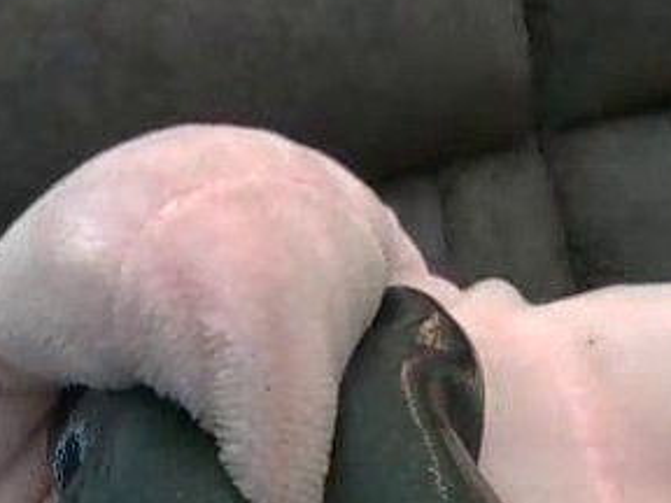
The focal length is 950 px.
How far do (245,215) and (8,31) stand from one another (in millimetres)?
468

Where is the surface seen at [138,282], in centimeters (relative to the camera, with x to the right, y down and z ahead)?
(-1.4, 0.2, 6.7)

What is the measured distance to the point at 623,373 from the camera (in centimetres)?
11.6

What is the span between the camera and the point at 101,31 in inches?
20.25

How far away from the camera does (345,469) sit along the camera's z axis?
2.49 inches

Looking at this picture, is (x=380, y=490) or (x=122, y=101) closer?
(x=380, y=490)

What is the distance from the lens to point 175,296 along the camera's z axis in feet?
0.214

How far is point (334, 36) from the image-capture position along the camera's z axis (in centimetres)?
57.9

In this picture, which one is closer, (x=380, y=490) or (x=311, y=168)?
(x=380, y=490)

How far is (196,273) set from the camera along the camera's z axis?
6.6cm

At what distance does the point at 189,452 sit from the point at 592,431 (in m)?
0.062

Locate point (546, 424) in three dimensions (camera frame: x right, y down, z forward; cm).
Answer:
(2.3, 2.0, 11.0)

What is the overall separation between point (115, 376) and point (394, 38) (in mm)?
552

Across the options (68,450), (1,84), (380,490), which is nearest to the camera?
(380,490)

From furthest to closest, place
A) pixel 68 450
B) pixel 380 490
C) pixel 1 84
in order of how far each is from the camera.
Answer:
pixel 1 84 > pixel 68 450 > pixel 380 490

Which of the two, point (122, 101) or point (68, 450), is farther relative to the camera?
point (122, 101)

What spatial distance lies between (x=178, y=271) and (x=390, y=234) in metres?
0.054

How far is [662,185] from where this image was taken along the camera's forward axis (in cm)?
73.3

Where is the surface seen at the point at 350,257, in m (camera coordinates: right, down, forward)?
(0.001, 0.000, 0.081)

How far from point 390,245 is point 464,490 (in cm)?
5.7

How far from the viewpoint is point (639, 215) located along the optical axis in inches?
28.45

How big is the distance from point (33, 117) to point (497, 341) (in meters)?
0.428

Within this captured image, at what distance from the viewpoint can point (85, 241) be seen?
0.072 m
